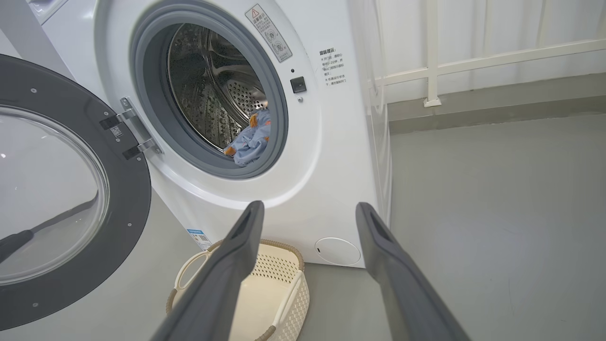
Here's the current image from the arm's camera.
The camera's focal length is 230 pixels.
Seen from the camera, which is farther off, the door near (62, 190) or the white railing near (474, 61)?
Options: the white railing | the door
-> the white railing
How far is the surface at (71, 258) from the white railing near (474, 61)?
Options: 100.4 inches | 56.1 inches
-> 56.1 inches
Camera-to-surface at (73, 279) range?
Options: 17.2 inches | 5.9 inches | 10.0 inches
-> 17.2 inches
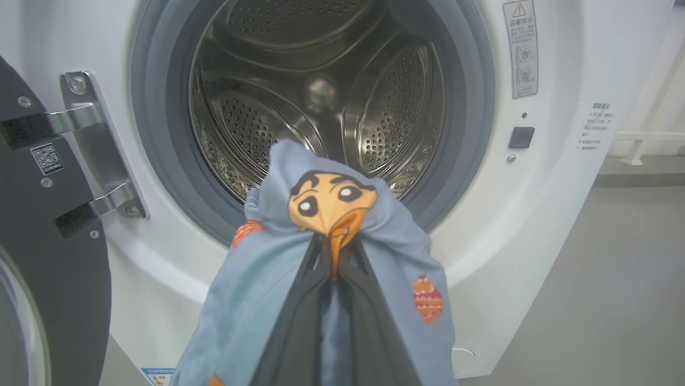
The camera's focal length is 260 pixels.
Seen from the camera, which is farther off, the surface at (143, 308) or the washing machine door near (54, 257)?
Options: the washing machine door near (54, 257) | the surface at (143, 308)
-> the surface at (143, 308)
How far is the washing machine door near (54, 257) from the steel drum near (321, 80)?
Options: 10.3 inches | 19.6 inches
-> 19.6 inches
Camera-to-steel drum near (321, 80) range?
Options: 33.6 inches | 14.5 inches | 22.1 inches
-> 22.1 inches
